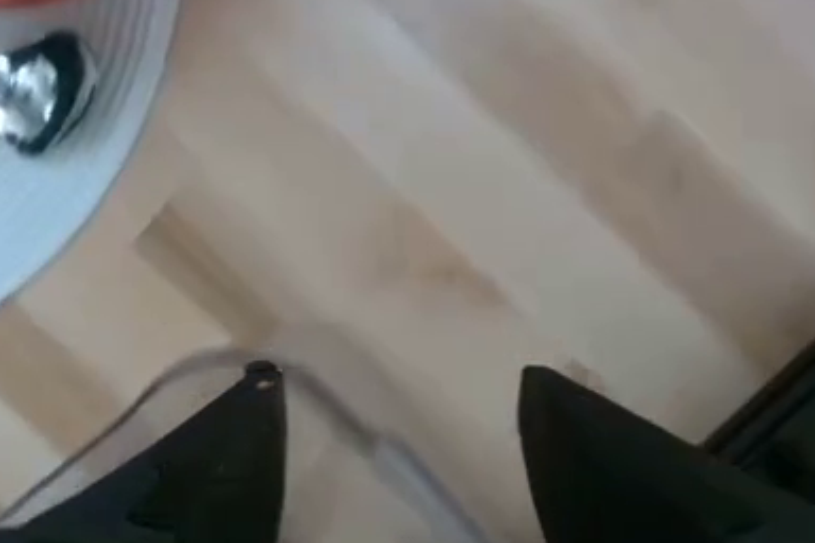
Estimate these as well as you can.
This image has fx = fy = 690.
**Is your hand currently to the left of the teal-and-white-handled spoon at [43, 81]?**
No

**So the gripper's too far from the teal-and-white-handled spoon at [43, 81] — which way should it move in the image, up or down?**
up

